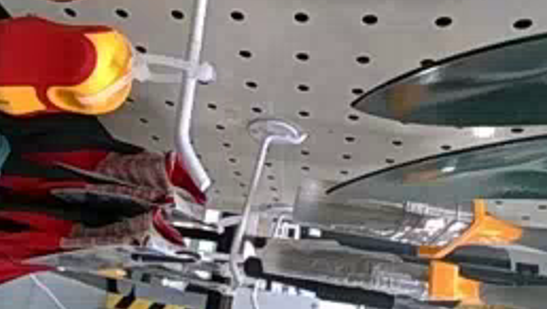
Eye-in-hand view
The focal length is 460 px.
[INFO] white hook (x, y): [187, 98]
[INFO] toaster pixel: Not in this picture.
